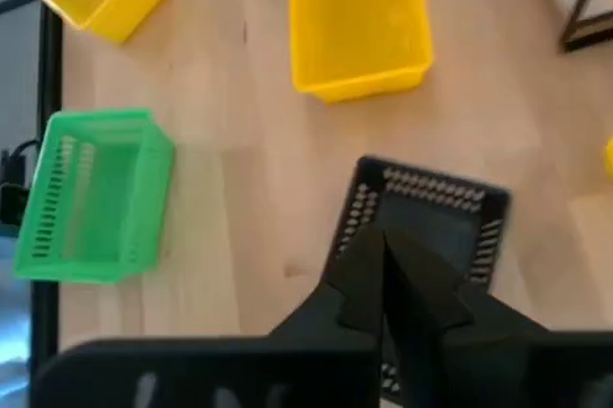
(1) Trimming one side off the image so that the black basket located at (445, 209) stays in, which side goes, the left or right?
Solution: left
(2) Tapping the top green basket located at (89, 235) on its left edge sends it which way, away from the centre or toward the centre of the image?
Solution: toward the centre
